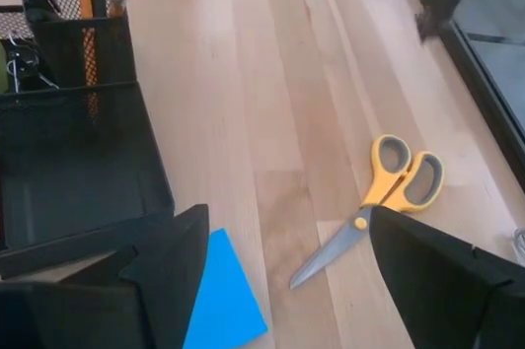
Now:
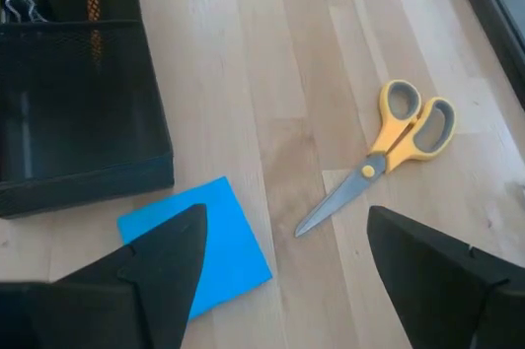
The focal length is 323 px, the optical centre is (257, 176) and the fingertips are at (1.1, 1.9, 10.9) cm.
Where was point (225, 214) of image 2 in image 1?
[222, 265]
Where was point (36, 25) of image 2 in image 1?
[34, 93]
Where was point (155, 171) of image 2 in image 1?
[155, 226]
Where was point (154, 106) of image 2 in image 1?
[153, 163]
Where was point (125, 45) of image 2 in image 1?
[121, 106]
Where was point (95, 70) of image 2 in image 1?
[92, 131]
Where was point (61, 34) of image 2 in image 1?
[59, 99]
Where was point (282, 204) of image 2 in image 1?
[278, 256]
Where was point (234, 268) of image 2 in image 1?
[229, 321]
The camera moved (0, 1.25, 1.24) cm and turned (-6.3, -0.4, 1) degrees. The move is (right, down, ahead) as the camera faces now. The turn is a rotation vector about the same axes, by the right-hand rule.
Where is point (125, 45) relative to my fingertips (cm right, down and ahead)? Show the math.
In image 1: (121, 106)
Lens distortion: small
Without the rotation = (121, 106) rotated by (6.3, 0.4, -1) degrees = (118, 70)
Disparity in y = 70 - 45 = 25 px
Pixels from centre = 70 - 176 = -106 px
Depth = (focal length * move down - pixels from centre * move ahead) / disparity = (323 * 1.25 - (-106) * 1.24) / 25 = (403.75 - (-131.44)) / 25 = 535.19 / 25 = 21.4 cm
Right of the camera = (x - centre x) * depth / focal length = (125 - 257) * 21.4 / 323 = -8.7 cm
Down from the camera = (y - centre y) * depth / focal length = (45 - 176) * 21.4 / 323 = -8.7 cm
From the fingertips = (right, down, depth) - fingertips = (-8.7, -8.7, 21.4) - (1.1, 1.9, 10.9) = (-9.8, -10.6, 10.5) cm
Between the fingers? no
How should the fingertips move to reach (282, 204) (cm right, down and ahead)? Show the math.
In image 1: (278, 256)
Lens distortion: small
Without the rotation = (278, 256) rotated by (6.3, 0.4, -1) degrees = (281, 219)
Disparity in y = 219 - 204 = 15 px
Pixels from centre = 219 - 176 = 43 px
Depth = (focal length * move down - pixels from centre * move ahead) / disparity = (323 * 1.25 - 43 * 1.24) / 15 = (403.75 - 53.32) / 15 = 350.43 / 15 = 23.4 cm
Right of the camera = (x - centre x) * depth / focal length = (282 - 257) * 23.4 / 323 = 1.8 cm
Down from the camera = (y - centre y) * depth / focal length = (204 - 176) * 23.4 / 323 = 2.0 cm
From the fingertips = (right, down, depth) - fingertips = (1.8, 2.0, 23.4) - (1.1, 1.9, 10.9) = (0.7, 0.1, 12.5) cm
Between the fingers? no
